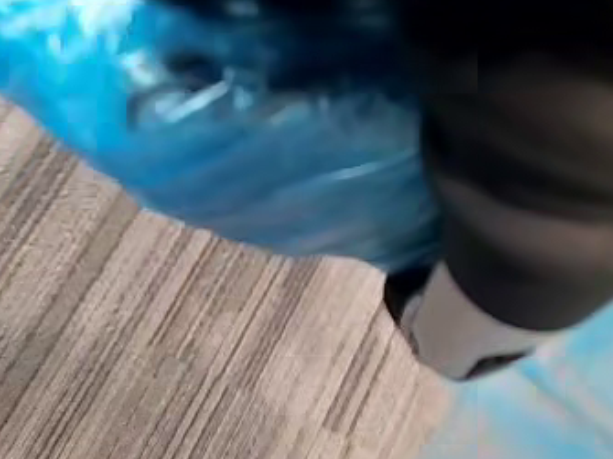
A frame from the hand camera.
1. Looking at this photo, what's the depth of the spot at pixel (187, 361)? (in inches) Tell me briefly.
It's roughly 22.9 inches from the lens.
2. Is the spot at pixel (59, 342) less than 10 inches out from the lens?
Nope.
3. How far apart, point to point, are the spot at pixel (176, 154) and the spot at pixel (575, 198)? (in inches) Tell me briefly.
Around 2.1 inches.
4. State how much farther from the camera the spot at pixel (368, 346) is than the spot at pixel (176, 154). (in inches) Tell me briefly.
Approximately 23.2 inches.
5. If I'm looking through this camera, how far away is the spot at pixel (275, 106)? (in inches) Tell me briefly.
3.1 inches or so.
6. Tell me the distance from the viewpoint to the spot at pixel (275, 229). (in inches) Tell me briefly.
About 3.6 inches from the camera.
